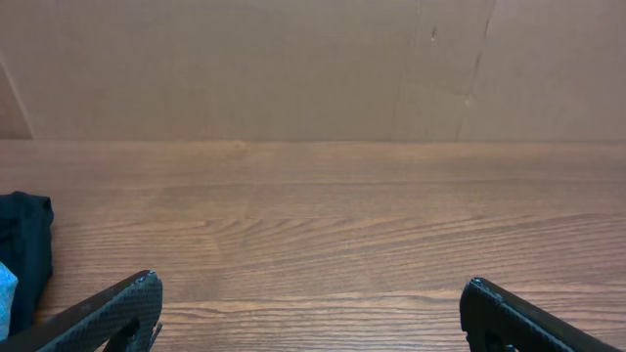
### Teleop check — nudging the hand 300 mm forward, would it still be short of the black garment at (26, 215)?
nope

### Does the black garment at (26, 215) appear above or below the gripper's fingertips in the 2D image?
above

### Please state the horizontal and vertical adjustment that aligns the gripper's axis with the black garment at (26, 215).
left: 271 mm, down: 91 mm

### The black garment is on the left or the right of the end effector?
left

